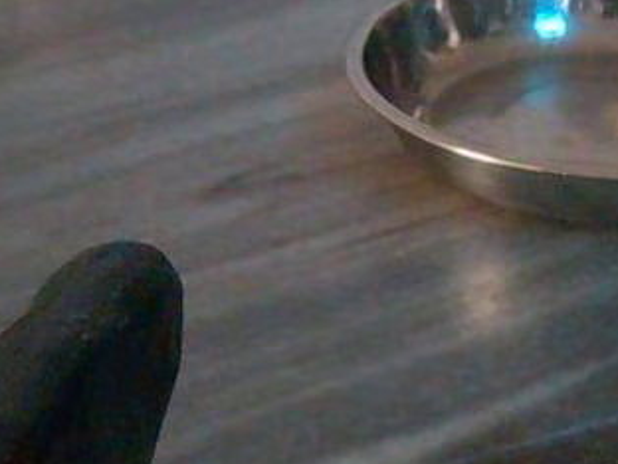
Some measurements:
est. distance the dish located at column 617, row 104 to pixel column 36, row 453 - 22.6 cm.
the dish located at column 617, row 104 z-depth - 25.0 cm.
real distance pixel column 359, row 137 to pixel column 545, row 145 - 5.8 cm.
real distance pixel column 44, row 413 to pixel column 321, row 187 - 16.9 cm.
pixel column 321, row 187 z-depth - 23.3 cm.
